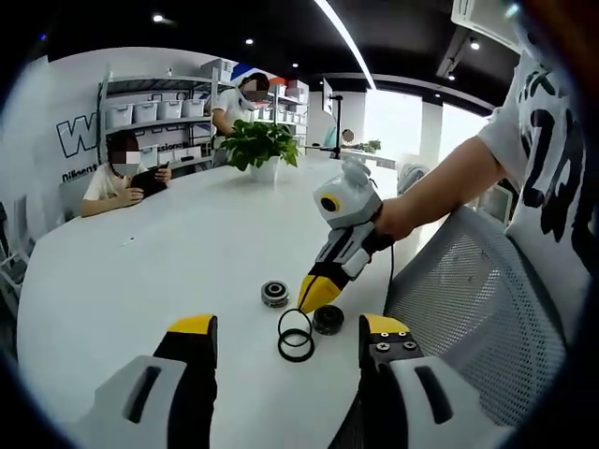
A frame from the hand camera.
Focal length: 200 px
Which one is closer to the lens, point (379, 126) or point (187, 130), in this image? point (187, 130)
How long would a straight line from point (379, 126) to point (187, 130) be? 4.67m
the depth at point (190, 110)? 1.83m
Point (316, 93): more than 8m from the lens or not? no
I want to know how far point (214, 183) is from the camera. 0.90m
